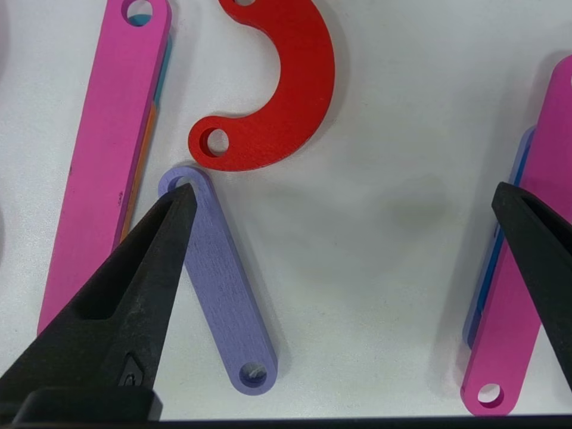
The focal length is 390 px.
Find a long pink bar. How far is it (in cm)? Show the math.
Pixel: (130, 45)
Edges: (72, 159), (134, 173)
Span in pixels = sqrt((134 - 72)^2 + (173 - 159)^2) = 64 px
Real span ≈ 2.1 cm
Distance from the camera = focal length * real span / span in pixels = 390 * 2.1 / 64 = 12.8 cm
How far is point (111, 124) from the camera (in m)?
0.125
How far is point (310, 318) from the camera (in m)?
0.144
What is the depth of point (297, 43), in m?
0.127
